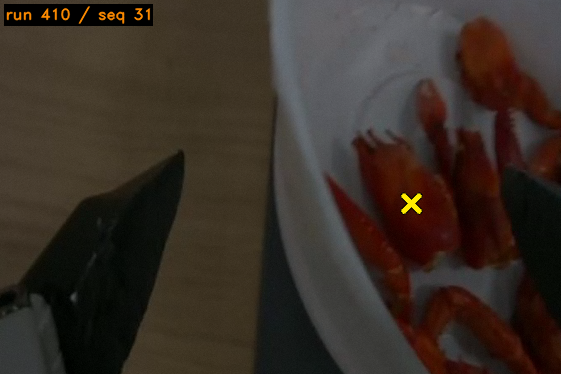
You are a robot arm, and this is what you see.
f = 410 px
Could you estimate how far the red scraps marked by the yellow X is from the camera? 18.7cm.
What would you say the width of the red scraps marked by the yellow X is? 3.3cm.
